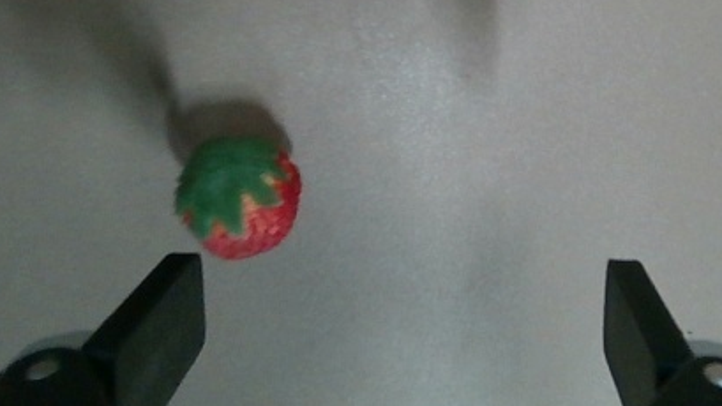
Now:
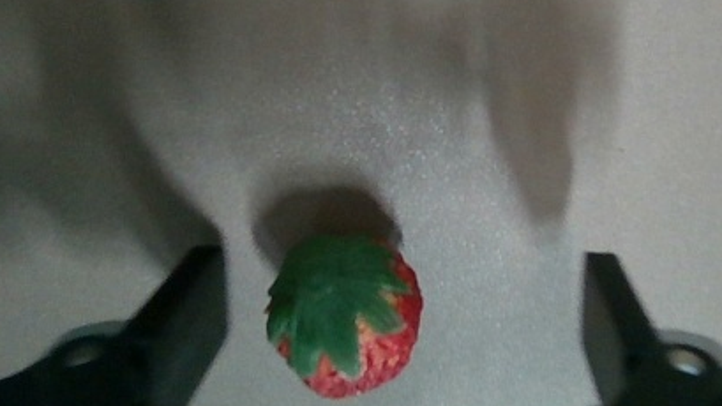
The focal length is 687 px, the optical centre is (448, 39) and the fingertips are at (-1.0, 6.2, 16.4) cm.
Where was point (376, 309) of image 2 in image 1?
[258, 187]
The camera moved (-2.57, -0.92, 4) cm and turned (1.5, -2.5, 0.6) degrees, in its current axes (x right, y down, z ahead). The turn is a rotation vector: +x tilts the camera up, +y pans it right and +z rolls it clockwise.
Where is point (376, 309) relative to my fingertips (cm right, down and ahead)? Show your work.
In image 1: (258, 187)
Lens distortion: small
With the camera's turn undone = (258, 187) rotated by (-1.5, 2.5, -0.6) degrees = (291, 206)
Shift in y = 206 − 309 = -103 px
Pixels from centre = 206 − 39 = 167 px
Depth = (focal length × move down − pixels from centre × move ahead) / shift = (687 × (-0.92) − 167 × 4) / (-103) = (-632.04 − 668) / (-103) = -1300.04 / (-103) = 12.6 cm
Right of the camera = (x − centre x) × depth / focal length = (376 − 448) × 12.6 / 687 = -1.3 cm
Down from the camera = (y − centre y) × depth / focal length = (309 − 39) × 12.6 / 687 = 5.0 cm
From the fingertips = (right, down, depth) − fingertips = (-1.3, 5.0, 12.6) − (-1.0, 6.2, 16.4) = (-0.3, -1.2, -3.8) cm
Would closing now pinch that exact spot? maybe
